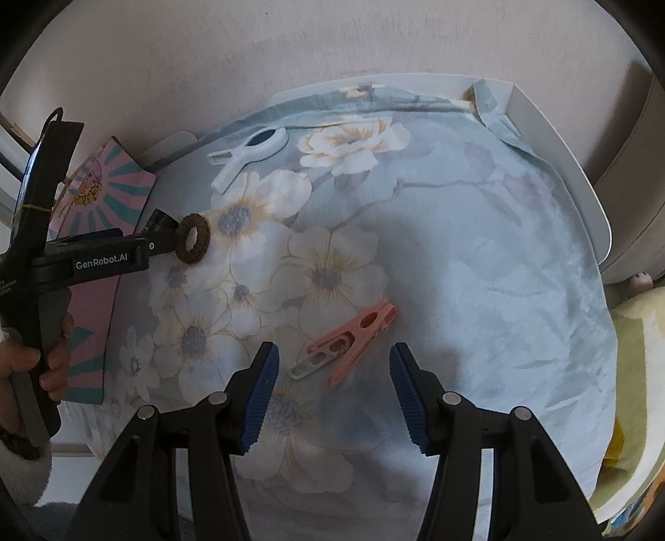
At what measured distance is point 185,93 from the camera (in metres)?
0.19

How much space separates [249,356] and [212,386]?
0.04 metres

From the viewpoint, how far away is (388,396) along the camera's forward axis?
13.8 cm

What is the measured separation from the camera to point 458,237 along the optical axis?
0.16 metres

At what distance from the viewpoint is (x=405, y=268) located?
0.16 meters

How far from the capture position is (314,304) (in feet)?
0.55

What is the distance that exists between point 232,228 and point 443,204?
0.17 m

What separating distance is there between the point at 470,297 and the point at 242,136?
0.913ft

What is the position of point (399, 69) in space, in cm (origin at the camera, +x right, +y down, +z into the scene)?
(6.8, -21.1, 18.1)

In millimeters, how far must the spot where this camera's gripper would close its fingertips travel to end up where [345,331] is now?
25

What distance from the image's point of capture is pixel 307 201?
0.20 meters

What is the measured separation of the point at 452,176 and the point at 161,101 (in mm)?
322

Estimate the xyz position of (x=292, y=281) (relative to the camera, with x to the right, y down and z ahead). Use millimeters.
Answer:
(-26, 0, 178)

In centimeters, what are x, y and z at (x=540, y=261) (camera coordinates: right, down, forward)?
(15.4, -1.5, 13.9)

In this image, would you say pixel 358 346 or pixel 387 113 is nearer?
pixel 358 346

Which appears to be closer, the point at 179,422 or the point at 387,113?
the point at 179,422

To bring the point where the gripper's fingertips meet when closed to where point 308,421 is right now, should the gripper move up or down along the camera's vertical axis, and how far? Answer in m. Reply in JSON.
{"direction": "down", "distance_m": 0.051}

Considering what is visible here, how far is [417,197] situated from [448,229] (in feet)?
0.12

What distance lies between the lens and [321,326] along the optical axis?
0.532 ft

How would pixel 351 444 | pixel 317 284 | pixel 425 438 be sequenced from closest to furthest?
pixel 425 438 < pixel 351 444 < pixel 317 284

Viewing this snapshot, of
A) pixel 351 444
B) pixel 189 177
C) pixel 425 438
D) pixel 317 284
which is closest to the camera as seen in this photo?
pixel 425 438

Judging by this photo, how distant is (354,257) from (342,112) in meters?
0.16

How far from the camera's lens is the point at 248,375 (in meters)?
0.09

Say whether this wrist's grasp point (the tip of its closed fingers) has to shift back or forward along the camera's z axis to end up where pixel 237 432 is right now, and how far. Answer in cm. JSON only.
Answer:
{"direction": "back", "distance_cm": 6.5}

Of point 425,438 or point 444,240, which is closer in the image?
point 425,438

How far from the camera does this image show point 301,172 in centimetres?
21.2

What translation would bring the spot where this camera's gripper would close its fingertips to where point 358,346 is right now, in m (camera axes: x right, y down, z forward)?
(0.015, 0.002, 0.017)
